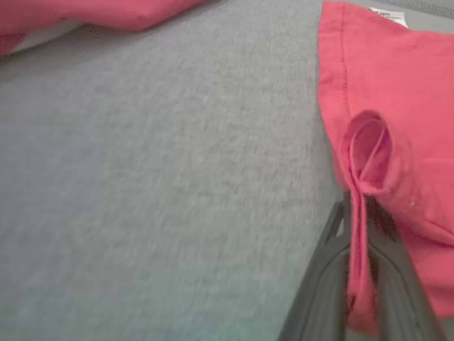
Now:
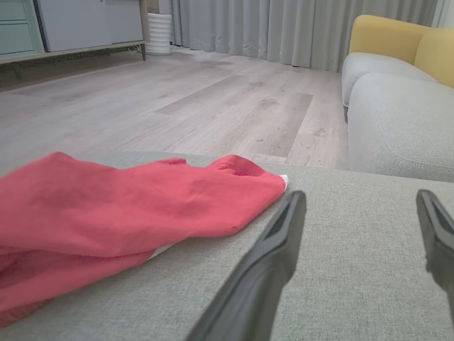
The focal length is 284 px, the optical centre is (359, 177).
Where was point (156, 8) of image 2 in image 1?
out of view
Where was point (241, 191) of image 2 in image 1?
out of view
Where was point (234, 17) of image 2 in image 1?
out of view
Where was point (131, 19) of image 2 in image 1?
out of view
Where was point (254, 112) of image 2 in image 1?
out of view
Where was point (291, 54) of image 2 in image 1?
out of view
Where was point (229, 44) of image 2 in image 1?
out of view
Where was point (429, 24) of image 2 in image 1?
out of view
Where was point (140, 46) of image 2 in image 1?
out of view
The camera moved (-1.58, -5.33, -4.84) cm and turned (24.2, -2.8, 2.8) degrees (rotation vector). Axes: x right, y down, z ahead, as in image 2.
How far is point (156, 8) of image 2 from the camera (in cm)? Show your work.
Same point in image 1: out of view, so can't triangulate
Depth ≈ 255.4 cm
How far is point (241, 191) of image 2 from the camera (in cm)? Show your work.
Same point in image 1: out of view, so can't triangulate
Depth ≈ 25.7 cm
